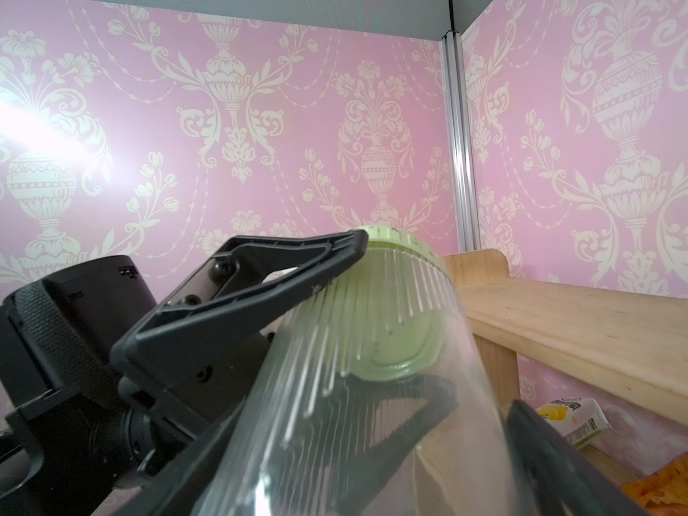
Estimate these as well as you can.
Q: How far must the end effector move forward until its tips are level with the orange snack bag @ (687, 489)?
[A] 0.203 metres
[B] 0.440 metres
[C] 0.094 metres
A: [C]
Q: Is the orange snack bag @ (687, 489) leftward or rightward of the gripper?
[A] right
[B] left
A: [A]
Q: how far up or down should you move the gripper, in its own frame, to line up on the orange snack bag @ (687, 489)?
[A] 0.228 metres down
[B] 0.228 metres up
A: [A]
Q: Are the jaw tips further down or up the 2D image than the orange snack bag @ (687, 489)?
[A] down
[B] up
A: [B]
